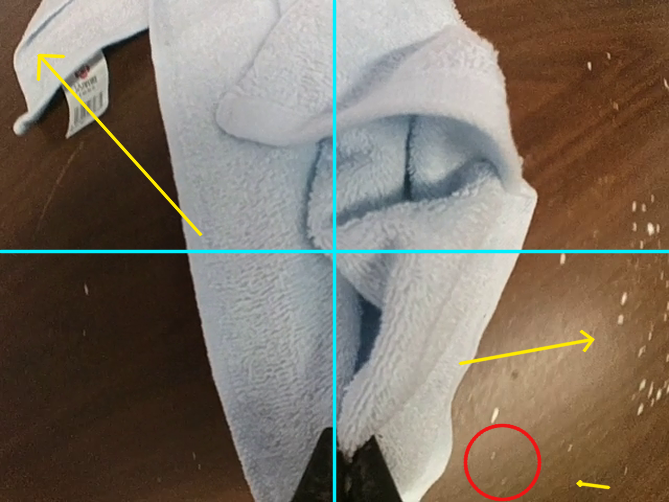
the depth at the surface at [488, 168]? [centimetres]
11.0
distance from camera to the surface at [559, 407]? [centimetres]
12.6
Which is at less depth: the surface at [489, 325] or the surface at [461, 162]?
surface at [461, 162]
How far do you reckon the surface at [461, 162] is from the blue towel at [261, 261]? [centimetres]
7.5
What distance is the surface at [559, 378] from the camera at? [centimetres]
12.7
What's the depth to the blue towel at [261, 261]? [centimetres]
11.6
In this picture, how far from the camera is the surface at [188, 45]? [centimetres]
12.7
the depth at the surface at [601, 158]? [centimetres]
13.3
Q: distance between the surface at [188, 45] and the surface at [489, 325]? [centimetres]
17.6
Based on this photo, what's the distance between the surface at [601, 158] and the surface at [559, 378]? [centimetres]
10.4
